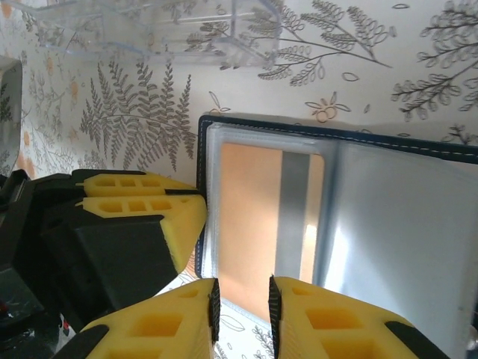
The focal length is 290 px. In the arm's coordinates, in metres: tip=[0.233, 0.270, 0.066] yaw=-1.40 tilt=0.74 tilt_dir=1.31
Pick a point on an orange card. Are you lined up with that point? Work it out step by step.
Orange card: pixel (250, 225)
Spot straight below the gripper: (315, 244)
Error right in the picture ~ -0.036 m
Error up in the picture ~ 0.002 m
Picture right, in the arm's axes = (cos(yaw), sin(yaw)) = (cos(-1.40), sin(-1.40)) = (0.170, -0.985)
Picture up, in the arm's axes = (-sin(yaw), cos(yaw)) = (0.985, 0.170)
Move = error right * picture right + error up * picture up = -0.036 * (0.170, -0.985) + 0.002 * (0.985, 0.170) = (-0.004, 0.036) m
Target = tip + move = (0.233, 0.270) + (-0.004, 0.036) = (0.229, 0.306) m
Length of the move = sqrt((-0.004)**2 + 0.036**2) = 0.036 m
Lined up (within 0.02 m)? 0.036 >= 0.02, so no
